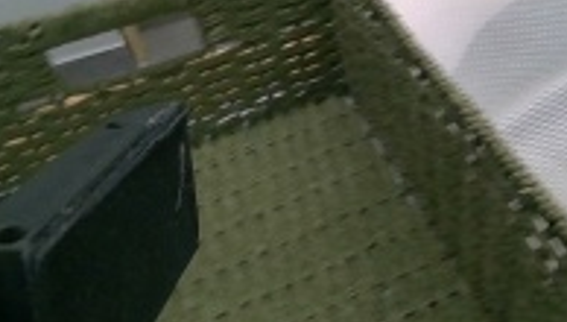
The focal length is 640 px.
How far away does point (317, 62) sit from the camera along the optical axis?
0.430m

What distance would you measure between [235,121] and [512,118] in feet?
0.616

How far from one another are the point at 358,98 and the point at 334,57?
0.116ft

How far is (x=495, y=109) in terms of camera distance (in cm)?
35.1

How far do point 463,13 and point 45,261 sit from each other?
0.410m

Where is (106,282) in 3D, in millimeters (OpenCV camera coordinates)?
(-20, 14, 81)

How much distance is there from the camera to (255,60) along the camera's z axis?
415mm

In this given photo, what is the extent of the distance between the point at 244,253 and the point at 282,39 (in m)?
0.136

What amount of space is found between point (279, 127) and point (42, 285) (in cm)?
36.4

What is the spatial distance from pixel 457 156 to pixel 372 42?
9.5 centimetres

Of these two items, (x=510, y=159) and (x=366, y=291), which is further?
(x=366, y=291)

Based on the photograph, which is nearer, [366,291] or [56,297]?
[56,297]

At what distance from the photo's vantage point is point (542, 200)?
214mm

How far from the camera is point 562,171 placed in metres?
0.311

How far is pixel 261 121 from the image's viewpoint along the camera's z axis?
0.440 m

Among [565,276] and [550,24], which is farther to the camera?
[550,24]

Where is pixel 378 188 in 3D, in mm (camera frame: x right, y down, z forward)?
(57, 16, 377)

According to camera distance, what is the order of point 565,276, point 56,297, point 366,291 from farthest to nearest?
point 366,291 → point 565,276 → point 56,297

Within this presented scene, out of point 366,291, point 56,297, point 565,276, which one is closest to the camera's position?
point 56,297

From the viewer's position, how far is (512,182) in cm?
22.8

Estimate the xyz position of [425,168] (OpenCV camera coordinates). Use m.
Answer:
(0.074, 0.004, 0.326)

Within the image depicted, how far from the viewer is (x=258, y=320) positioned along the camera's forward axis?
0.336 meters

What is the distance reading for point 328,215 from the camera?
0.371 meters
